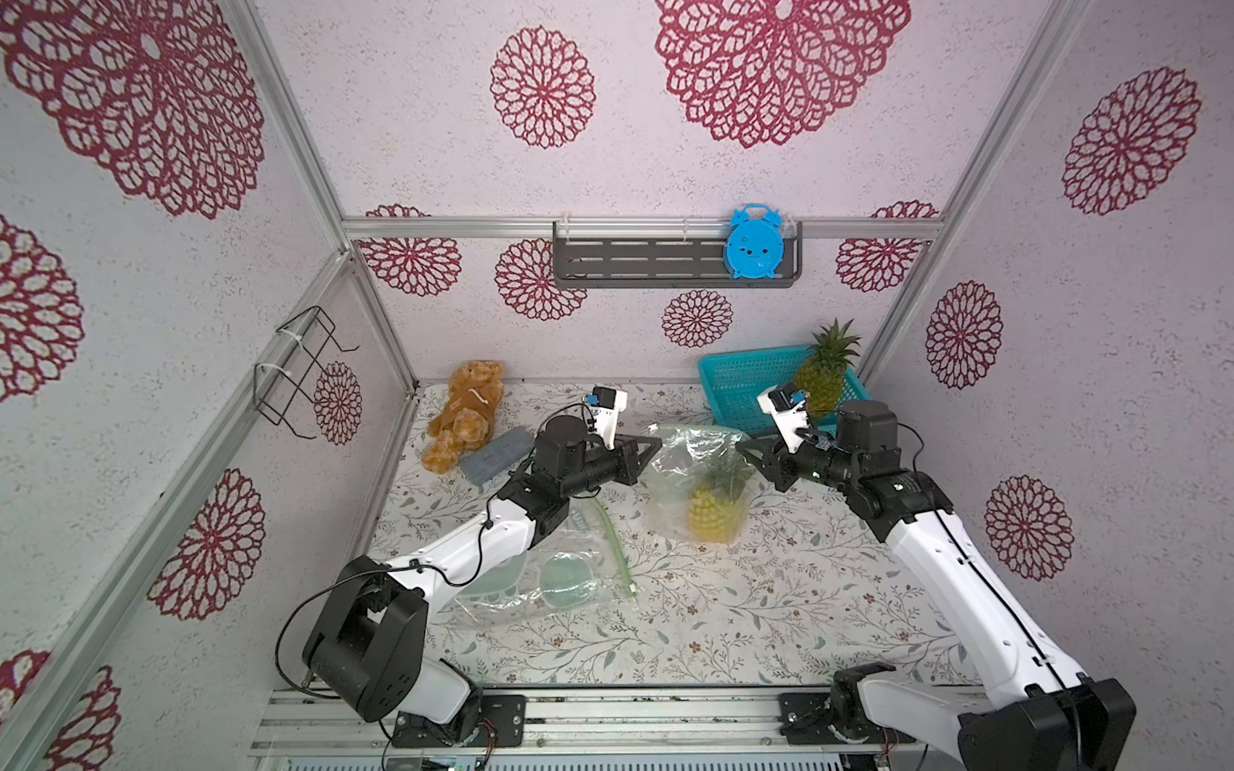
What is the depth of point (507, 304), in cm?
110.6
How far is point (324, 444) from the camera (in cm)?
93.0
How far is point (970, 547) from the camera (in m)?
0.486
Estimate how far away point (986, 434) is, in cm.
87.9
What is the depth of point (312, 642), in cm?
45.1
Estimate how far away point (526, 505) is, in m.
0.608
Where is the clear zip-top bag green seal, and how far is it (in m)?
(587, 563), 0.918 m
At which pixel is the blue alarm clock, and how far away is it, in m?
(754, 242), 0.904 m
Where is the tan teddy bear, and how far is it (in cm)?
(463, 425), 94.6 cm
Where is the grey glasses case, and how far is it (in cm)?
(485, 462), 103.8 cm
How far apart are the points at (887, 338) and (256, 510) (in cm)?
132.5
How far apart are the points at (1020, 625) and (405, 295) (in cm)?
115.6
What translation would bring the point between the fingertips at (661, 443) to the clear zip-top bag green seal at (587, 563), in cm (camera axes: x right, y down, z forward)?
-12.9, 23.6, 13.5
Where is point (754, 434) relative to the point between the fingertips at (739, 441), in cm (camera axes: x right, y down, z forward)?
2.0, -1.1, -1.3
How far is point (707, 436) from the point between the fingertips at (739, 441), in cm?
4.9
